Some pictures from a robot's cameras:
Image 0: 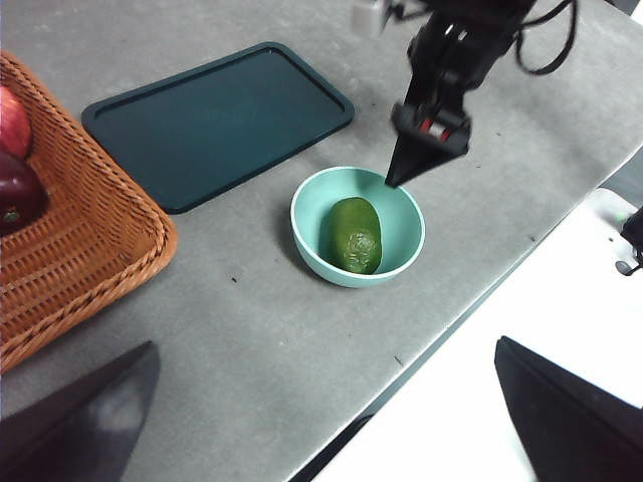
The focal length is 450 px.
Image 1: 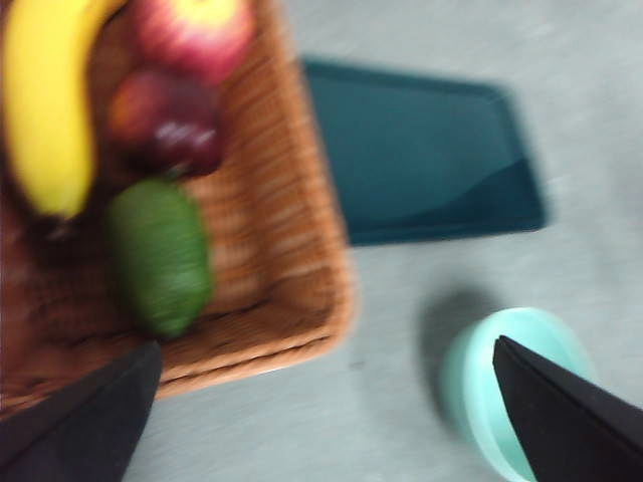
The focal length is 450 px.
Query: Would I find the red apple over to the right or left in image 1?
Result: left
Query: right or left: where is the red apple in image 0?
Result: left
